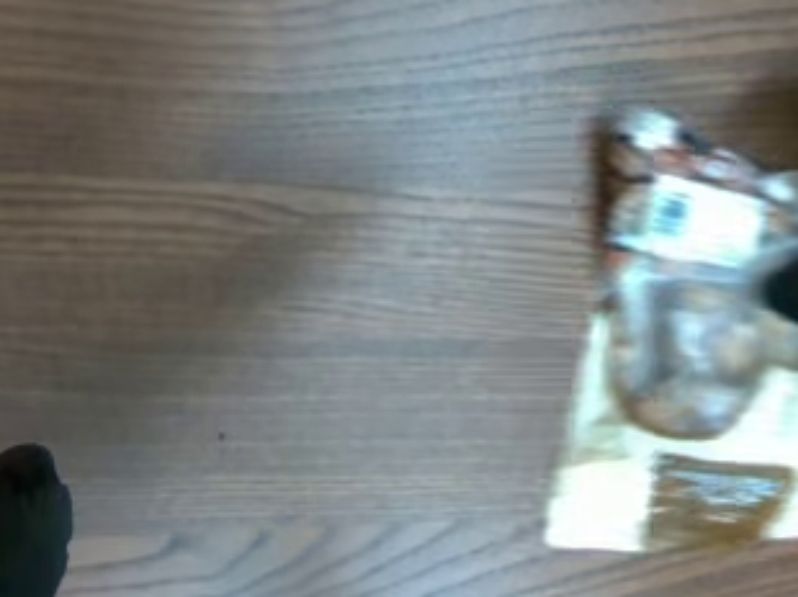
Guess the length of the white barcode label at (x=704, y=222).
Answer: 2.4 in.
